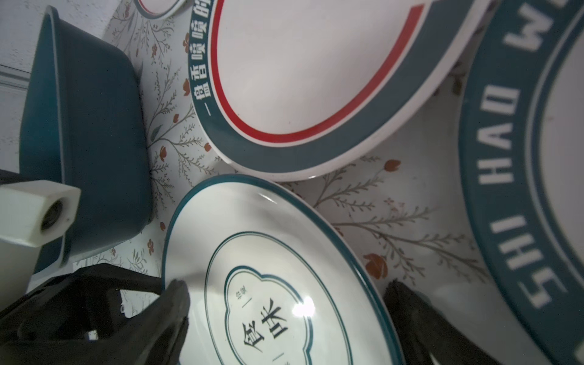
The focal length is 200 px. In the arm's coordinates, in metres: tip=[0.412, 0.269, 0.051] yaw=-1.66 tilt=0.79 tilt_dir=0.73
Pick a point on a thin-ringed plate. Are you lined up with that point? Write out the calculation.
Thin-ringed plate: pixel (286, 303)
Spot straight below the gripper: (307, 280)
Error right in the picture ≈ -0.016 m
Error up in the picture ≈ -0.017 m
Picture right, in the arm's axes = (cos(yaw), sin(yaw)) = (cos(-1.66), sin(-1.66)) = (-0.089, -0.996)
Picture up, in the arm's axes = (-sin(yaw), cos(yaw)) = (0.996, -0.089)
Move = error right × picture right + error up × picture up = -0.016 × (-0.089, -0.996) + (-0.017) × (0.996, -0.089) = (-0.016, 0.017) m
Target = tip + move = (0.412, 0.269) + (-0.016, 0.017) = (0.396, 0.286) m
Length of the move = √((-0.016)² + 0.017²) = 0.023 m
Lined up (within 0.02 m)? 0.023 ≥ 0.02, so no
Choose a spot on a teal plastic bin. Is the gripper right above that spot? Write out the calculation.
Teal plastic bin: pixel (82, 130)
Spot straight below the gripper: (307, 280)
Error right in the picture ≈ -0.194 m
Error up in the picture ≈ 0.094 m
Picture right, in the arm's axes = (cos(yaw), sin(yaw)) = (cos(-1.66), sin(-1.66)) = (-0.089, -0.996)
Picture up, in the arm's axes = (-sin(yaw), cos(yaw)) = (0.996, -0.089)
Move = error right × picture right + error up × picture up = -0.194 × (-0.089, -0.996) + 0.094 × (0.996, -0.089) = (0.111, 0.185) m
Target = tip + move = (0.412, 0.269) + (0.111, 0.185) = (0.523, 0.454) m
Length of the move = √(0.111² + 0.185²) = 0.216 m
Lined up (within 0.02 m)? 0.216 ≥ 0.02, so no
